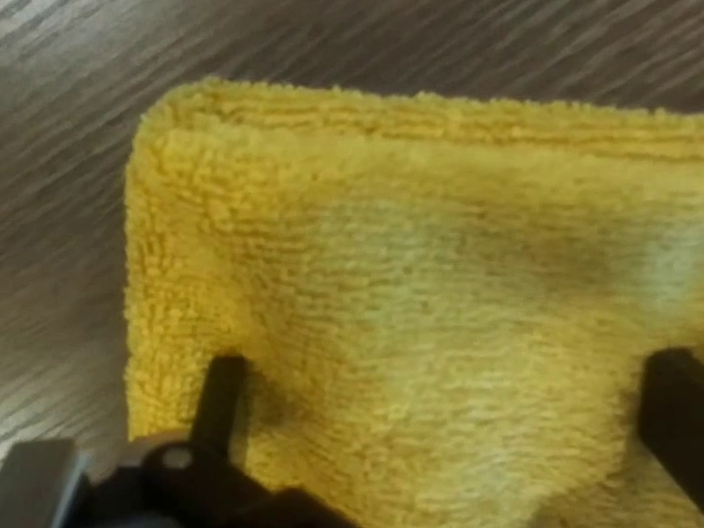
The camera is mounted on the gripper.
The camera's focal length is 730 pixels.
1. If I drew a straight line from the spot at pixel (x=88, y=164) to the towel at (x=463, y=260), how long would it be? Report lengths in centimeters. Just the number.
8.5
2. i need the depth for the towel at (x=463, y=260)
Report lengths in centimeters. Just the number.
14.9
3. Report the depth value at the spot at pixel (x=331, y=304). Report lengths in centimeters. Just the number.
14.9
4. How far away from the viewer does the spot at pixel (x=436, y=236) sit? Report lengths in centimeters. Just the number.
14.7
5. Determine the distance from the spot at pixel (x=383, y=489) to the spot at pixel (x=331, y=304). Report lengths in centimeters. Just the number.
4.4
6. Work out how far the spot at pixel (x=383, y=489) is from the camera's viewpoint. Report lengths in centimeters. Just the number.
16.0
